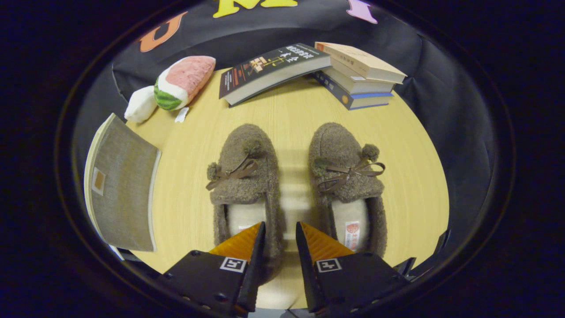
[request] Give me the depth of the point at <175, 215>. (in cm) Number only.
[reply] 16.9
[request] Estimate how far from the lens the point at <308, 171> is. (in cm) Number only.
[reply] 20.9
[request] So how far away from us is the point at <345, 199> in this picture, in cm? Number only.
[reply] 13.1
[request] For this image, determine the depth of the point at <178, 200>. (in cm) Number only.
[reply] 18.3
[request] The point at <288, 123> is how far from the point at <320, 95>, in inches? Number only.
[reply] 5.7
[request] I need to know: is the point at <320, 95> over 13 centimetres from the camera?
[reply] Yep
